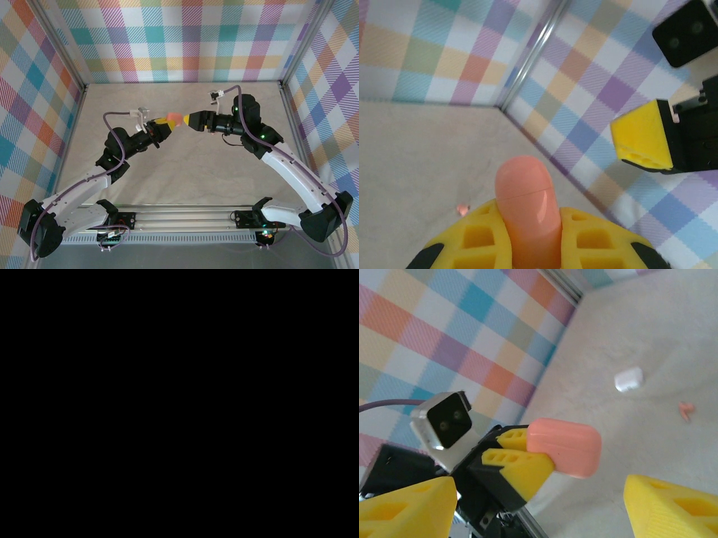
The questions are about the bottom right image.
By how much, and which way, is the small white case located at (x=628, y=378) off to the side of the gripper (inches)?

right 7.6

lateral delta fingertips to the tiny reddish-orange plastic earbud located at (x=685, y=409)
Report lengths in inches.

right 9.8

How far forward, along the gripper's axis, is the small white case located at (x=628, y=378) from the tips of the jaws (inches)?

14.8

